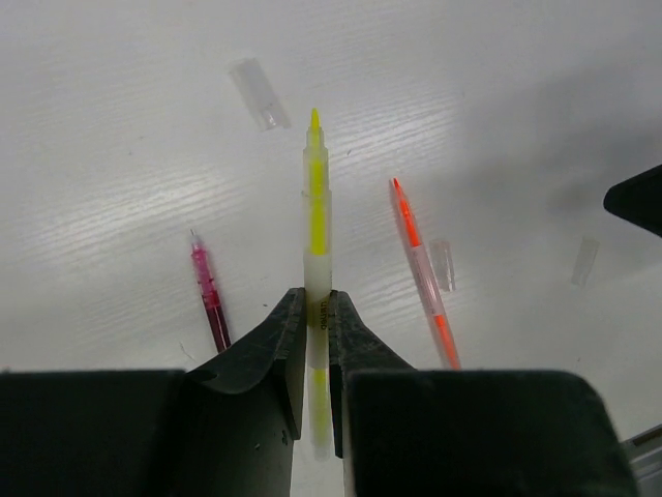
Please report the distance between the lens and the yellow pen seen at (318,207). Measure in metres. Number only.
0.130
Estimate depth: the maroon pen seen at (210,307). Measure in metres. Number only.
0.239
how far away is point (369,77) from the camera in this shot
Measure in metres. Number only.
0.251
